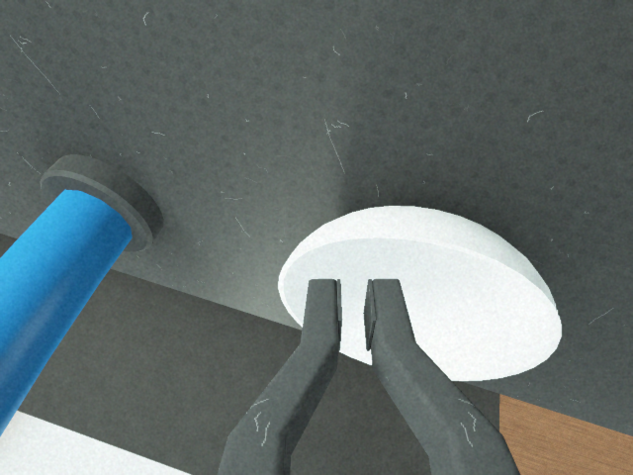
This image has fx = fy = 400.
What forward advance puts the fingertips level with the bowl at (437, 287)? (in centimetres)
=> 8.2cm.
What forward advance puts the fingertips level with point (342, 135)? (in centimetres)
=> 10.1cm.
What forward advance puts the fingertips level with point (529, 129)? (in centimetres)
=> 7.7cm.
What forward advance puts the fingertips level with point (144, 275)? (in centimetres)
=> 16.8cm.
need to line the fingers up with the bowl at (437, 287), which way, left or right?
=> Right.
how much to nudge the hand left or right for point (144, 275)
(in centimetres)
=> 19.2cm left.
